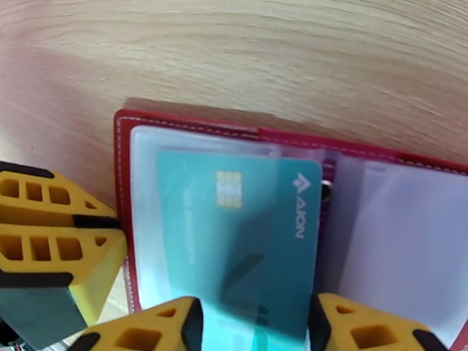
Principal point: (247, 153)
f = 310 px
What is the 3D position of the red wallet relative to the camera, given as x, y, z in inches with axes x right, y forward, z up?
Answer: (-1.1, 4.1, 0.5)
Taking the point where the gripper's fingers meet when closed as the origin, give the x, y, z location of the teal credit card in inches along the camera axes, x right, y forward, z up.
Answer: (-0.2, 0.1, 1.2)
